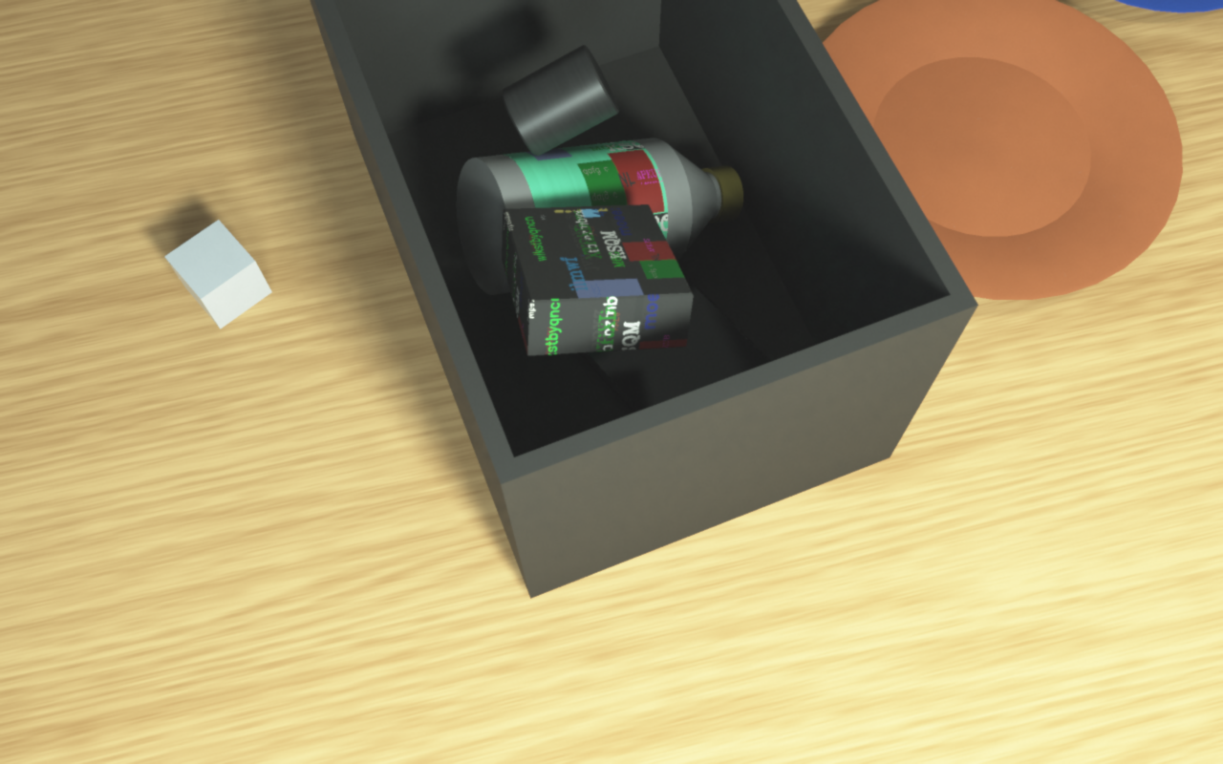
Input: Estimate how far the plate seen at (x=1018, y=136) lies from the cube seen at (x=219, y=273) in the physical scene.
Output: approximately 18.1 inches
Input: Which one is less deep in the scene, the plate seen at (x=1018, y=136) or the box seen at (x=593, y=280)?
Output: the box
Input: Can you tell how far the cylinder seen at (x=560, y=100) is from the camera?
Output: approximately 22.4 inches
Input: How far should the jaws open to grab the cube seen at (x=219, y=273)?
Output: approximately 1.4 inches
